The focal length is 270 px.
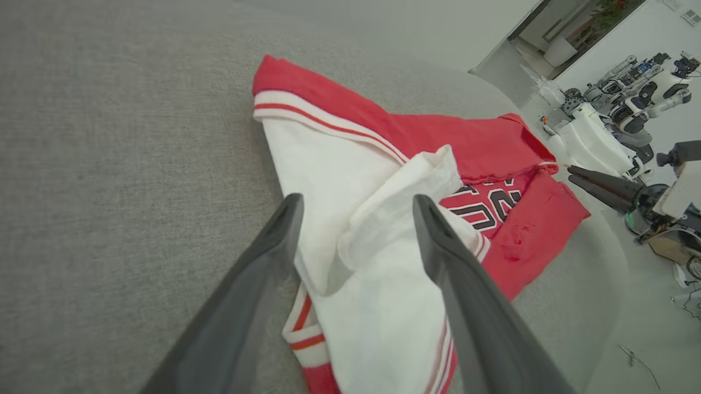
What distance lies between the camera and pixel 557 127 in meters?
2.095

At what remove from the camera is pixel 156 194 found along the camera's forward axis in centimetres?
12.6

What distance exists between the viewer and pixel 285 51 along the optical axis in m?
0.246

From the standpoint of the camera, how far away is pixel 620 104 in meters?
2.058

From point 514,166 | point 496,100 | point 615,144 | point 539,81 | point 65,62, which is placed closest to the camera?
point 65,62

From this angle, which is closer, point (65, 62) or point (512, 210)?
point (65, 62)

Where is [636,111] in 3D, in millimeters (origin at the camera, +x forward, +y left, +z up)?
(1939, -2192, 596)

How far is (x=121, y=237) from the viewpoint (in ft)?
0.362

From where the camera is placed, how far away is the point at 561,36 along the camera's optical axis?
3818mm

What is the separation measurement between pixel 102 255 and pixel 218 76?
13.4 centimetres

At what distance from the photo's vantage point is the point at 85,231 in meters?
0.105

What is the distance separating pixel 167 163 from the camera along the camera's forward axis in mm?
136

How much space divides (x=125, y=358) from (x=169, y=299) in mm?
24

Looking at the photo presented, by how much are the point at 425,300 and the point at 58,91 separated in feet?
0.733

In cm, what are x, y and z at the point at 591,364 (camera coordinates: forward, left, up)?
(25.7, -24.6, -18.0)

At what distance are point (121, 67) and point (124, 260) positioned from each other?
0.121m

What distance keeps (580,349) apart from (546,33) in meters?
4.981

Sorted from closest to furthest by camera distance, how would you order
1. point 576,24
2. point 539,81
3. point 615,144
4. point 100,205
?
point 100,205
point 615,144
point 539,81
point 576,24

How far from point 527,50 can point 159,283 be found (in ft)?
16.093

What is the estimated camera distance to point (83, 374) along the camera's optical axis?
0.085 metres

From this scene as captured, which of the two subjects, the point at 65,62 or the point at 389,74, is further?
the point at 389,74

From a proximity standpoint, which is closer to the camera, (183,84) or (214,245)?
(214,245)

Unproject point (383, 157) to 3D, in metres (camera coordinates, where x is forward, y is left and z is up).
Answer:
(0.182, -0.023, 0.022)
